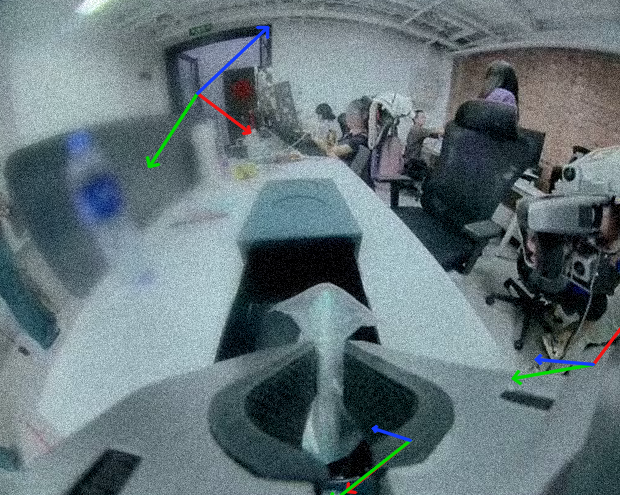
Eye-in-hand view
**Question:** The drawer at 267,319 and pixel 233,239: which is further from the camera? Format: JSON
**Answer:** {"value": "pixel 233,239"}

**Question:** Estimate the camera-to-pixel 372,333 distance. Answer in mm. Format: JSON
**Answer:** {"value_mm": 137}

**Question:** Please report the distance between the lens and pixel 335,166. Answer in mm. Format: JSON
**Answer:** {"value_mm": 840}

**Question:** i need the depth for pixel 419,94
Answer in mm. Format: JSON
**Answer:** {"value_mm": 2709}

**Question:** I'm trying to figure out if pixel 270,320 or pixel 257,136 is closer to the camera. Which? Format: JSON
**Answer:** {"value": "pixel 270,320"}

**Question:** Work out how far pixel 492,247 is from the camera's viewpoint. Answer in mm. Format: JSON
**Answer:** {"value_mm": 1651}

